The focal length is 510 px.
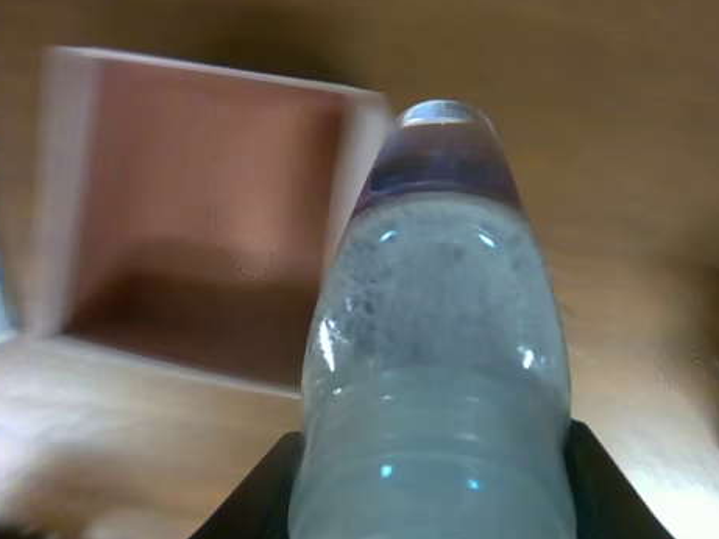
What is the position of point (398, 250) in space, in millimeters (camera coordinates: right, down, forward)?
(7, -3, 86)

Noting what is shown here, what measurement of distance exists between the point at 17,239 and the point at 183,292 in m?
0.159

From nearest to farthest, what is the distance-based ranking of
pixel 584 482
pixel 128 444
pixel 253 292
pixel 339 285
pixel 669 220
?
pixel 584 482, pixel 339 285, pixel 669 220, pixel 253 292, pixel 128 444

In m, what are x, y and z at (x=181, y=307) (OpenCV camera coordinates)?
(-0.146, 0.032, 0.433)

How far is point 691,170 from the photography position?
0.349 m

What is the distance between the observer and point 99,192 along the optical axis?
443 millimetres

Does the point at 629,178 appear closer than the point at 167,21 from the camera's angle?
Yes

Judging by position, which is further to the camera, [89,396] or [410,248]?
[89,396]

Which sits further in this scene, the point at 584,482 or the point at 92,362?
the point at 92,362

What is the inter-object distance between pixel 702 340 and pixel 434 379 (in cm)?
37.2

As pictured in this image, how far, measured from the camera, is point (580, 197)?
0.365 metres

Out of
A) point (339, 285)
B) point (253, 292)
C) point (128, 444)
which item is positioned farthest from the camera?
point (128, 444)

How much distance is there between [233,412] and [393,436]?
0.389 m

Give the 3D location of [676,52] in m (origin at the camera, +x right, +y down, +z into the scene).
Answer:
(0.228, -0.157, 0.346)

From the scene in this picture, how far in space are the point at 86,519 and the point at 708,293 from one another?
0.553 m

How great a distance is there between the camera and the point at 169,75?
41.9cm

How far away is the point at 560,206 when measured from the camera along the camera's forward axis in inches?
14.50

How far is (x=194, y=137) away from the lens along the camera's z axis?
1.378 ft

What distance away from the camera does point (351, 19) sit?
1.281ft

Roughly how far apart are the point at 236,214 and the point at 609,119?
0.295 m

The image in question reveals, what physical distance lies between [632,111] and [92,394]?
1.629ft

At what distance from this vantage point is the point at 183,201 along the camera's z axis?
0.426 m

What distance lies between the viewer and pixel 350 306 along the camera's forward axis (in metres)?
0.087
